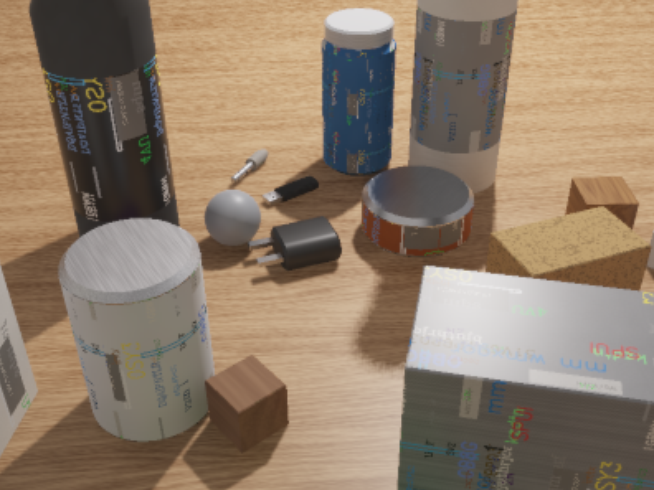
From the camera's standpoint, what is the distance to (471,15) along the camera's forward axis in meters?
0.588

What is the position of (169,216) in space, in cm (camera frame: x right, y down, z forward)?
(-11.8, -2.1, 60.5)

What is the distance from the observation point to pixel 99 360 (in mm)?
429

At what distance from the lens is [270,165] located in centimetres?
72.1

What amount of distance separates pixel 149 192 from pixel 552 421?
1.227 feet

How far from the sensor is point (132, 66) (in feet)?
1.716

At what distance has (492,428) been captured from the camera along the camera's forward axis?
0.286 metres

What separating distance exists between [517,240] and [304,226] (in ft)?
0.551

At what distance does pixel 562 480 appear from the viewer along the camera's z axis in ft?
0.966

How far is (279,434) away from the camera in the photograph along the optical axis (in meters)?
0.470

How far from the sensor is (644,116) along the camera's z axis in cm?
79.2

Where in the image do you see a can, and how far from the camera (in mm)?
[417, 212], 595 mm

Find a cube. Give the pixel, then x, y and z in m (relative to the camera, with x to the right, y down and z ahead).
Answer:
(246, 403), at (-0.044, 0.087, 0.445)

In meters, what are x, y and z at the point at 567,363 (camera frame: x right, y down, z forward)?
(0.082, 0.041, 0.280)

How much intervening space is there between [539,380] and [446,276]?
0.203ft
